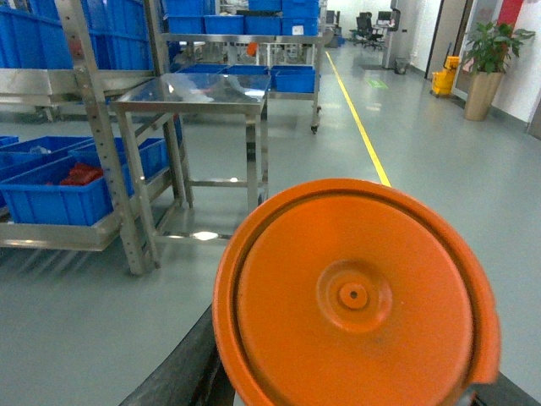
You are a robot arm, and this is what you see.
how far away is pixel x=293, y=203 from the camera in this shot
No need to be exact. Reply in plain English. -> Looking through the camera, pixel x=293, y=203 is about 7 cm away.
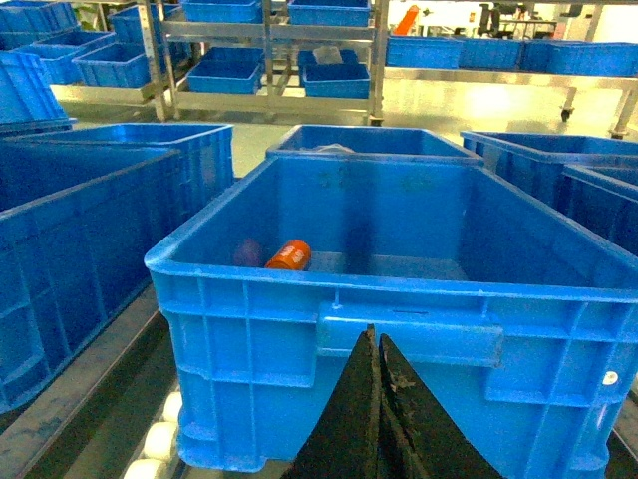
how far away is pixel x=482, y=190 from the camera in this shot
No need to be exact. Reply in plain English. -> Looking through the camera, pixel x=482, y=190 is about 56 cm away.
